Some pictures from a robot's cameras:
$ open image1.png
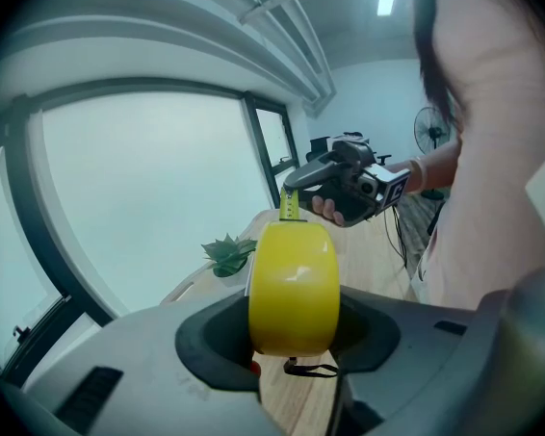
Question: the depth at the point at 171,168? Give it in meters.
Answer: Roughly 0.750 m.

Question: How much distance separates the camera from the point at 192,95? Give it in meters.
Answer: Roughly 0.784 m.

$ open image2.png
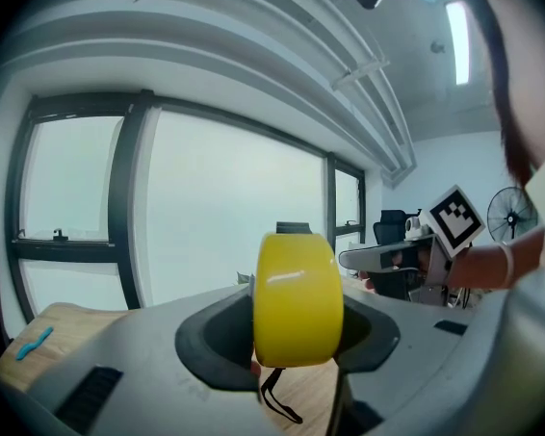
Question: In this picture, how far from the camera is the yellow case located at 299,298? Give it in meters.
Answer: Around 0.064 m.

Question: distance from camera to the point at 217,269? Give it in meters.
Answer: Approximately 0.902 m.

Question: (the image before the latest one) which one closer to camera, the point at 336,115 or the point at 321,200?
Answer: The point at 321,200 is nearer.

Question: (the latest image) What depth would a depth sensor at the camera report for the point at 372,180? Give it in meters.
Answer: Estimated at 1.763 m.

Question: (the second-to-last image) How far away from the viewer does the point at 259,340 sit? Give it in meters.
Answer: Its depth is about 0.068 m.

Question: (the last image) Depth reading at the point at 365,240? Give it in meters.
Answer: About 1.876 m.

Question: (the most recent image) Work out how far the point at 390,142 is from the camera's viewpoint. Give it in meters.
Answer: I'd say 1.320 m.

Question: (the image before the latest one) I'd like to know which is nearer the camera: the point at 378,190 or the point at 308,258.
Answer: The point at 308,258, it seems.

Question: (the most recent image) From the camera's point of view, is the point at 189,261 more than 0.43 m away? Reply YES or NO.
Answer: YES.

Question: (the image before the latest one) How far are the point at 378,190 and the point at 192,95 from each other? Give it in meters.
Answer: Close to 1.265 m.

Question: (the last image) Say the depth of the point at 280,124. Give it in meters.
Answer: It's roughly 0.972 m from the lens.

